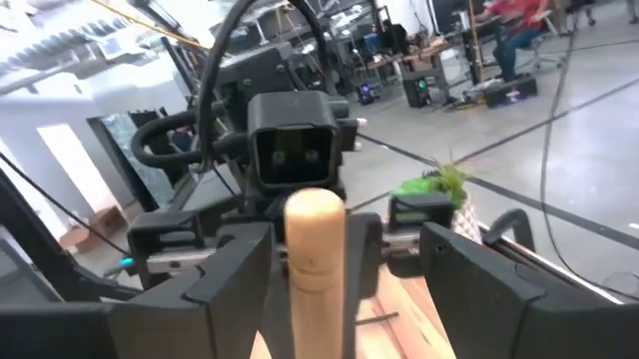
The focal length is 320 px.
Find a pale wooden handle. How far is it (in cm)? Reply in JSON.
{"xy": [314, 208], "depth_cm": 8.8}
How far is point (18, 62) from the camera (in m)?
3.999
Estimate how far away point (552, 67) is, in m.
4.506
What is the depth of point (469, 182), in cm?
261.6
